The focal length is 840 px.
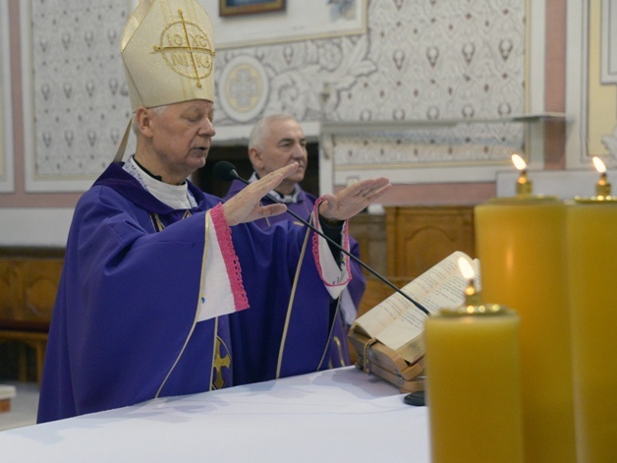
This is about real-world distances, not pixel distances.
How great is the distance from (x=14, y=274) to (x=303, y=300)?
19.9ft

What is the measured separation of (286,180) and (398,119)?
9.73ft

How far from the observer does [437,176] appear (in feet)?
22.8

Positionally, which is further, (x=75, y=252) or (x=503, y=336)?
(x=75, y=252)

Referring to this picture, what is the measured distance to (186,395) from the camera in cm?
210

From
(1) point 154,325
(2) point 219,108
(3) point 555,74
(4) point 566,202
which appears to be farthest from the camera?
(2) point 219,108

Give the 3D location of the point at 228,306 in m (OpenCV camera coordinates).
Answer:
(-0.20, 0.19, 2.13)

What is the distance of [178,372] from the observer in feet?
7.36

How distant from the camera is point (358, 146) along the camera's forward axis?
23.8 feet

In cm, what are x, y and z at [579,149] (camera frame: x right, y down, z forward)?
(209, -63, 647)

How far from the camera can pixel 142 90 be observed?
9.35 ft

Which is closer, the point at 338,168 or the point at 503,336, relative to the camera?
the point at 503,336

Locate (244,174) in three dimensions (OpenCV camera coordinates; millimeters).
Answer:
(-623, -552, 8102)

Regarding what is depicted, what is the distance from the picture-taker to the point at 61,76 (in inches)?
341

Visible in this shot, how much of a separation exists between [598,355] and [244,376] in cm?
185

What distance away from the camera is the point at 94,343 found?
7.27 feet

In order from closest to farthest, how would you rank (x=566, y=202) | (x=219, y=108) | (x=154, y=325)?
(x=566, y=202)
(x=154, y=325)
(x=219, y=108)

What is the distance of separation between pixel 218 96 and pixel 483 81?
252cm

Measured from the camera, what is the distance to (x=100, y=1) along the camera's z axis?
842 cm

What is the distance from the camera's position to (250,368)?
2.66 meters

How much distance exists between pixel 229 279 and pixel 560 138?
195 inches

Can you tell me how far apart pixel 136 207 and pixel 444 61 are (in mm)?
4758

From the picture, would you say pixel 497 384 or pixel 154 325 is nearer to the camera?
pixel 497 384
